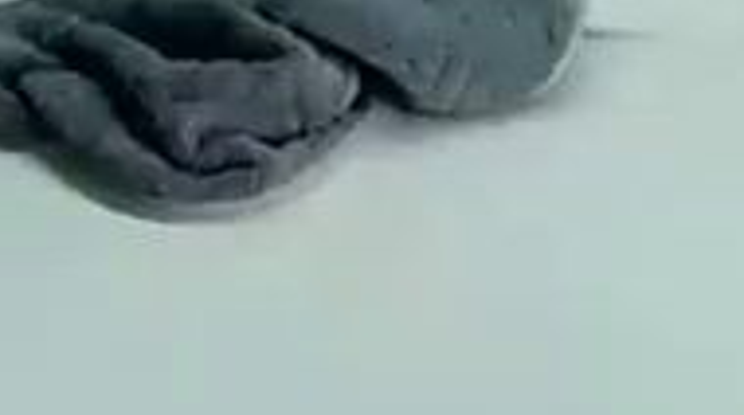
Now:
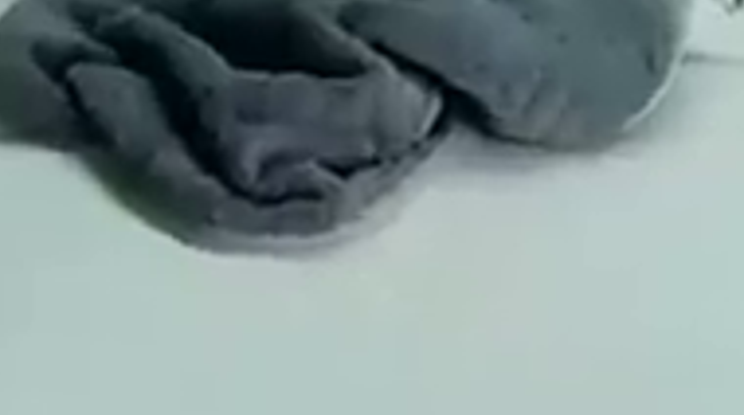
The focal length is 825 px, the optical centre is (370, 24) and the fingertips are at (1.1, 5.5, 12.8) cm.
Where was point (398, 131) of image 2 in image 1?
[320, 106]
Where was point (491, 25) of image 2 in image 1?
[396, 7]
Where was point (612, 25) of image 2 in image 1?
[512, 4]
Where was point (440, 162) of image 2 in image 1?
[362, 134]
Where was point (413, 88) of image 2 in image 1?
[332, 67]
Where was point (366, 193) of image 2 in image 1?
[295, 161]
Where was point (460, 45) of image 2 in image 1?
[369, 25]
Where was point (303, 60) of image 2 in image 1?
[230, 49]
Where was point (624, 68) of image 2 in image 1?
[526, 42]
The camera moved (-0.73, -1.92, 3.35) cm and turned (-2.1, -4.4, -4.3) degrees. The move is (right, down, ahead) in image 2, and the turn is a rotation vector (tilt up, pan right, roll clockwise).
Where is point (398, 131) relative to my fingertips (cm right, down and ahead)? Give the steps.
Match in image 1: (320, 106)
Lens distortion: small
Without the rotation = (320, 106) rotated by (2.1, 4.4, 4.3) degrees = (379, 74)
Disparity in y = 74 - 131 = -57 px
Pixels from centre = 74 - 24 = 50 px
Depth = (focal length * move down - pixels from centre * move ahead) / disparity = (825 * (-1.92) - 50 * 3.35) / (-57) = (-1584 - 167.5) / (-57) = -1751.5 / (-57) = 30.7 cm
Right of the camera = (x - centre x) * depth / focal length = (398 - 370) * 30.7 / 825 = 1.0 cm
Down from the camera = (y - centre y) * depth / focal length = (131 - 24) * 30.7 / 825 = 4.0 cm
From the fingertips = (right, down, depth) - fingertips = (1.0, 4.0, 30.7) - (1.1, 5.5, 12.8) = (-0.1, -1.5, 17.9) cm
Between the fingers? no
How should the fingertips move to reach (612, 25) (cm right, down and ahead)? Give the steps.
Match in image 1: (512, 4)
Lens distortion: small
Without the rotation = (512, 4) rotated by (2.1, 4.4, 4.3) degrees = (581, -14)
Disparity in y = -14 - 25 = -39 px
Pixels from centre = -14 - 24 = -38 px
Depth = (focal length * move down - pixels from centre * move ahead) / disparity = (825 * (-1.92) - (-38) * 3.35) / (-39) = (-1584 - (-127.3)) / (-39) = -1456.7 / (-39) = 37.4 cm
Right of the camera: about 11.4 cm
Down from the camera: about 0.0 cm
From the fingertips = (right, down, depth) - fingertips = (11.4, 0.0, 37.4) - (1.1, 5.5, 12.8) = (10.3, -5.5, 24.6) cm
Between the fingers? no
